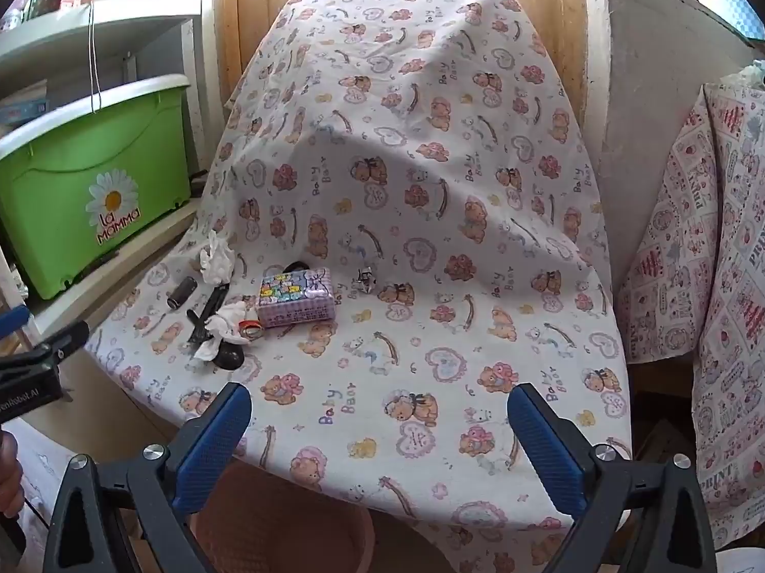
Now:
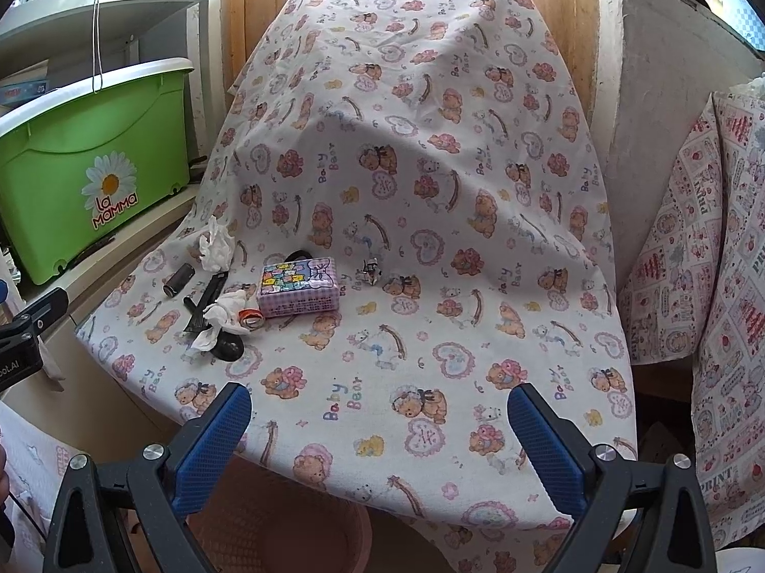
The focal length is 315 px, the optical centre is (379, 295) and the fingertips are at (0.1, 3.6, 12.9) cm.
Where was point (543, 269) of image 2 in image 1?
[536, 272]
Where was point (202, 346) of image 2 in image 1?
[204, 355]
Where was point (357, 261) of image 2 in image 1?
[352, 270]
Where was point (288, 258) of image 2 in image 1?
[286, 269]
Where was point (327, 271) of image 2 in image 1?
[322, 281]
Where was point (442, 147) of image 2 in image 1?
[431, 156]
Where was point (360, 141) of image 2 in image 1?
[351, 154]
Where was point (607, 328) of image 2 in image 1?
[602, 328]
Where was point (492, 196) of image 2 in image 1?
[482, 202]
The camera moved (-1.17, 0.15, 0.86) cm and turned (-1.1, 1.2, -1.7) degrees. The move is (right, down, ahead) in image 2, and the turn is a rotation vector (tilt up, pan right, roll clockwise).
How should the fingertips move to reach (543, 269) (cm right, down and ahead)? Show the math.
In image 1: (536, 272)
Lens distortion: too large to triangulate
Depth by eye: about 28.7 cm
Right of the camera: about 16.6 cm
Down from the camera: about -2.6 cm
From the fingertips = (right, down, depth) - fingertips = (16.6, -2.6, 28.7) - (0.1, 3.6, 12.9) = (16.5, -6.2, 15.8) cm
If I closed now, would that point be between the fingertips? no
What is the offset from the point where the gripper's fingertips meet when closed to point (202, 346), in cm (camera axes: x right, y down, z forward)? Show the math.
In image 1: (204, 355)
Lens distortion: too large to triangulate
Depth by eye: about 22.4 cm
Right of the camera: about -14.4 cm
Down from the camera: about 4.2 cm
From the fingertips = (right, down, depth) - fingertips = (-14.4, 4.2, 22.4) - (0.1, 3.6, 12.9) = (-14.5, 0.6, 9.5) cm
If I closed now, would that point be between the fingertips? no
